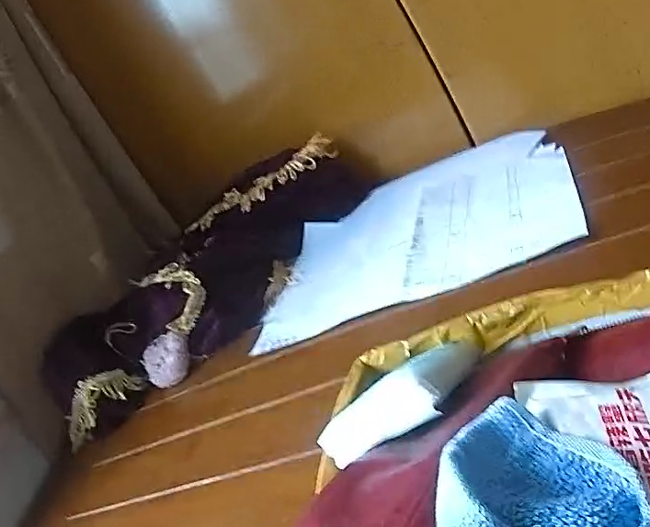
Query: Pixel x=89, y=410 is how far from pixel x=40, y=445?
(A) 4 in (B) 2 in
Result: A
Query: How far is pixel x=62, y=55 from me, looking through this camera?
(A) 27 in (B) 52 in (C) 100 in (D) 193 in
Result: A
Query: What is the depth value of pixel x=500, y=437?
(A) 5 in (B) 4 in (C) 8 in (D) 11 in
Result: A
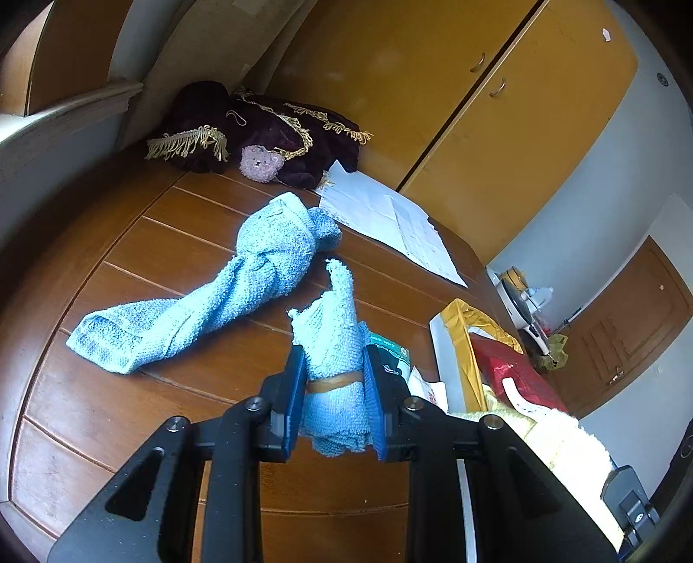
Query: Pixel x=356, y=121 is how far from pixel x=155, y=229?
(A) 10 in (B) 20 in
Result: B
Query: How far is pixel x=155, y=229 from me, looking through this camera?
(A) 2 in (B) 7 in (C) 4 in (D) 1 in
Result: B
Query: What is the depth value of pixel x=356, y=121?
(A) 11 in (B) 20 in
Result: B
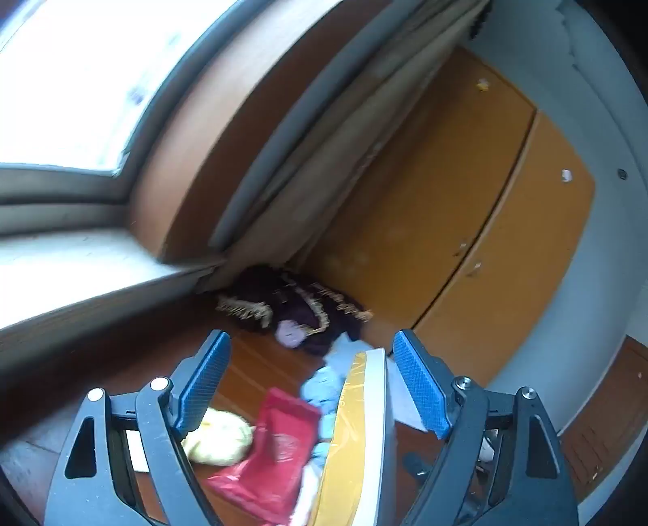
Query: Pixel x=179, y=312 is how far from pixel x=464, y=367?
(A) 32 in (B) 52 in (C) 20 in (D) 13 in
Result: A
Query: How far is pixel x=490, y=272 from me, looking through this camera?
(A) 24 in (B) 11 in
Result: A
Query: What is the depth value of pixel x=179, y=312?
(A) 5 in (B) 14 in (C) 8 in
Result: B
